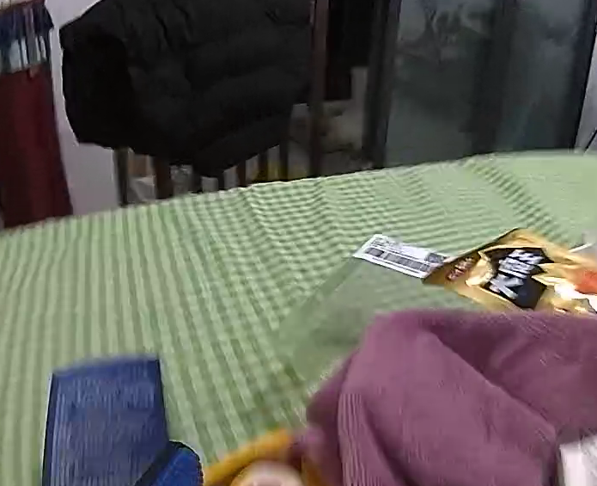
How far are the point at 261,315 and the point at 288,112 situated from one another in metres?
0.704

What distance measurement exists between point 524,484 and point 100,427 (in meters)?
0.178

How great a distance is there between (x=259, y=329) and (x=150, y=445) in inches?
6.96

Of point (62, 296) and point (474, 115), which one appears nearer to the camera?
point (62, 296)

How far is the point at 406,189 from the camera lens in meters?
0.614

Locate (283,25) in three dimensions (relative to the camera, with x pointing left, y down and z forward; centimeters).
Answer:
(4.4, -42.8, 98.8)

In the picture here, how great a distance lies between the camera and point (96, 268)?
1.513 feet

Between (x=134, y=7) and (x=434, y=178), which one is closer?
(x=434, y=178)

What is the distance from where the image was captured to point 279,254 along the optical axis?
0.478 m

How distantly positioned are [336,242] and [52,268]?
0.272m

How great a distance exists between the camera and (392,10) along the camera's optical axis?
6.470 ft

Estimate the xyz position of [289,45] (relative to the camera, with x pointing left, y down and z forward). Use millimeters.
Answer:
(31, -387, 995)

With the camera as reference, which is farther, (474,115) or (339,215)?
(474,115)

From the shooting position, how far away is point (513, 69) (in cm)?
231.9

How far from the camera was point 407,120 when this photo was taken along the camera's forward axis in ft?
7.501

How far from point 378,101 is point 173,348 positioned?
6.559 feet

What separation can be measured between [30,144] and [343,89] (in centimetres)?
231.4

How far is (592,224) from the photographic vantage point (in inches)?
21.30

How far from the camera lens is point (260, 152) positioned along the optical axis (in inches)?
40.51

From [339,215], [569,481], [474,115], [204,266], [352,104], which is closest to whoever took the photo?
[569,481]

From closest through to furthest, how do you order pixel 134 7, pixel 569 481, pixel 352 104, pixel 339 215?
pixel 569 481, pixel 339 215, pixel 134 7, pixel 352 104

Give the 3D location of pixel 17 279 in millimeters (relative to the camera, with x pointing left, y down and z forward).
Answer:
(267, 27, 447)

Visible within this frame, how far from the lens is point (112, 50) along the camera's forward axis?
2.891 ft
